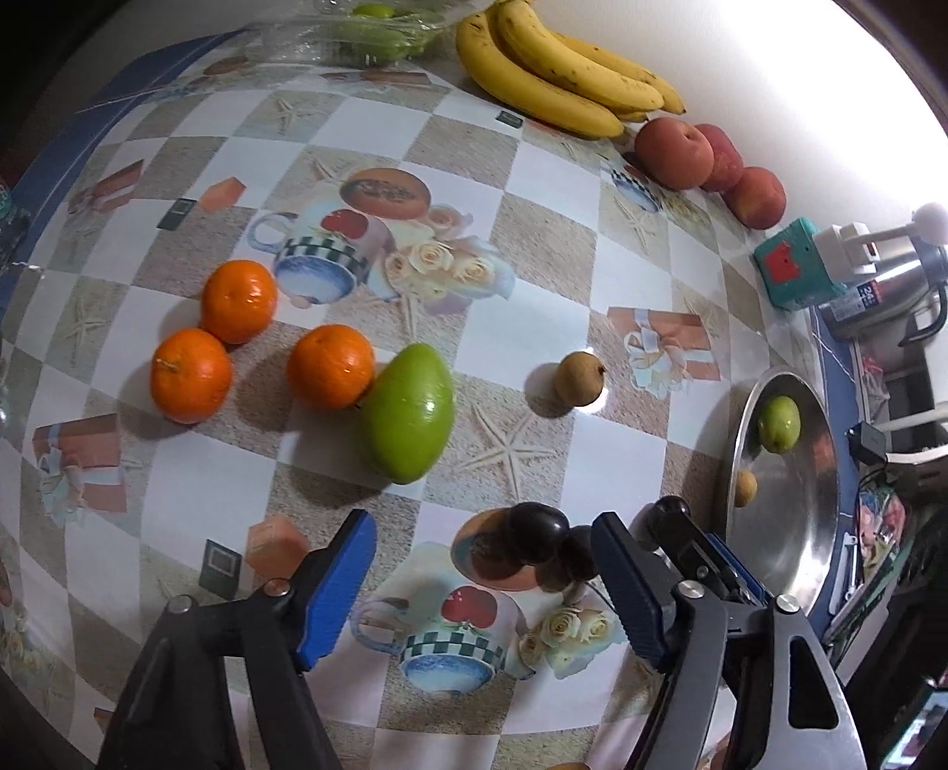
- Where in 3D space is the green mango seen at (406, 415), relative to the camera? Use the camera axes x right, y down, z forward and give the answer in cm.
= (-2.5, -0.1, 12.4)
